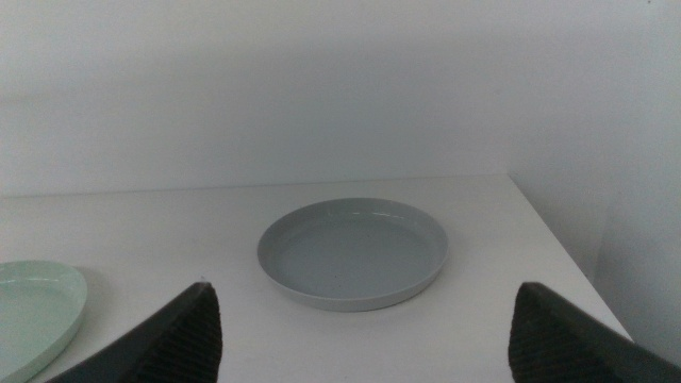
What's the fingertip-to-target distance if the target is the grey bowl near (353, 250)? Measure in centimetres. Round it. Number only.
37
